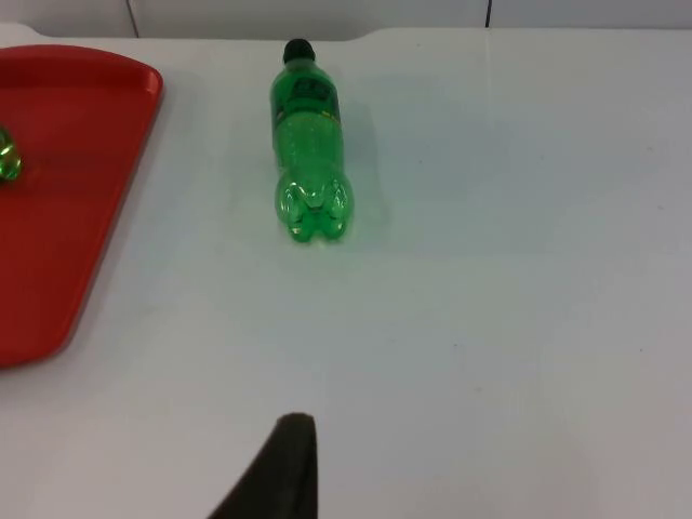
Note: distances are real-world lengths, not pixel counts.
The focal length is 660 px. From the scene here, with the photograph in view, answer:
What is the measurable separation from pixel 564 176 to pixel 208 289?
0.313 metres

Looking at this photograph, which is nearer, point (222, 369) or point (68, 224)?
point (222, 369)

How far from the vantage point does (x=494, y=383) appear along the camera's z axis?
43.8 centimetres

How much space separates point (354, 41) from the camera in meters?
0.719

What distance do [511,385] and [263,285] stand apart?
0.195m

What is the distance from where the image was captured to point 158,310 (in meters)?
0.489

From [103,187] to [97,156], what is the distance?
0.046 meters

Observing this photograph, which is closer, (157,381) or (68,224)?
(157,381)

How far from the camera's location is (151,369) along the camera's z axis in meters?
0.456

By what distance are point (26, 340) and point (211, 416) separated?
153 mm

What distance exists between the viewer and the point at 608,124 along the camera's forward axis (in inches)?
23.91

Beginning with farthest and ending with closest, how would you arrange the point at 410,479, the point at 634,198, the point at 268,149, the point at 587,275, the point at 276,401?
the point at 268,149 > the point at 634,198 > the point at 587,275 > the point at 276,401 > the point at 410,479

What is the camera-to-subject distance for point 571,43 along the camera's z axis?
0.696 m

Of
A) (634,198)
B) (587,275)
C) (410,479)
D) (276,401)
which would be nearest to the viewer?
(410,479)

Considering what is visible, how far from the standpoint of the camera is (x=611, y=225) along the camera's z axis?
0.525 metres

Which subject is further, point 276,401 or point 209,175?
point 209,175

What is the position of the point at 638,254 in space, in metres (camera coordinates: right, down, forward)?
(0.223, -0.018, 0.505)

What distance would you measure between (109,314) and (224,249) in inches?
3.90

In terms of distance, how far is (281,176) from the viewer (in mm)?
526

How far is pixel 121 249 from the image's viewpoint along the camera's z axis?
0.530 metres

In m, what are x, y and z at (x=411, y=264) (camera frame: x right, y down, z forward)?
(0.051, -0.011, 0.508)

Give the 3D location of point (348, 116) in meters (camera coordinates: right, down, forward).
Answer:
(0.004, -0.156, 0.632)

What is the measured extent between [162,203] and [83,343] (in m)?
0.145
